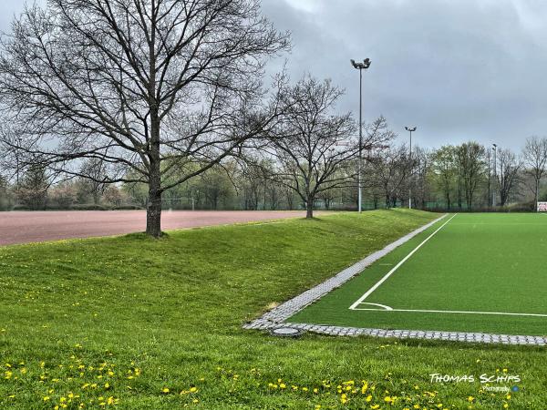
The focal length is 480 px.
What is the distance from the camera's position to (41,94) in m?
15.9

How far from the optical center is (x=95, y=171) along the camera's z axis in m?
17.6

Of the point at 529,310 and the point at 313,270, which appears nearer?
the point at 529,310

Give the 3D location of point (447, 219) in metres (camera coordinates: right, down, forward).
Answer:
(21.56, 1.75, 60.19)

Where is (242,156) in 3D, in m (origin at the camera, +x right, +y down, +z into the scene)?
(-1.15, -1.79, 17.80)

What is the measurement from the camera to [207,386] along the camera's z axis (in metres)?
5.17

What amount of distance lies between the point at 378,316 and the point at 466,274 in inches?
257

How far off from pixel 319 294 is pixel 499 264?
27.0ft

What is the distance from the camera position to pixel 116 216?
171 feet

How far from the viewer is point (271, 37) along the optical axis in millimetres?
17797

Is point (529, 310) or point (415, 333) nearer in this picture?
point (415, 333)

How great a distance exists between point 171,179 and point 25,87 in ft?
39.9

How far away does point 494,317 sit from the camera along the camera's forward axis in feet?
30.4

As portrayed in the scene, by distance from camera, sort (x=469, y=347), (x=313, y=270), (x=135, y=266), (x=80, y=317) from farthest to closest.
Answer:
1. (x=313, y=270)
2. (x=135, y=266)
3. (x=80, y=317)
4. (x=469, y=347)

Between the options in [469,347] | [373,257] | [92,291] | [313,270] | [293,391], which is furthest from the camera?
[373,257]

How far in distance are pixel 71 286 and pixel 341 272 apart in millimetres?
8589

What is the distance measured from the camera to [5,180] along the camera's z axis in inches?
614

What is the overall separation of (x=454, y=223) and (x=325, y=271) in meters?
34.2

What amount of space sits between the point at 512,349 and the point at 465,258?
41.8ft

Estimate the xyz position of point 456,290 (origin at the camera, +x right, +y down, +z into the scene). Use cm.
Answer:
(466, 217, 1235)

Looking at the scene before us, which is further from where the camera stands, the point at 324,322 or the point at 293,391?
the point at 324,322

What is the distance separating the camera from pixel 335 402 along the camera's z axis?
15.5 ft

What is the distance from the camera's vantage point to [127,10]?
699 inches
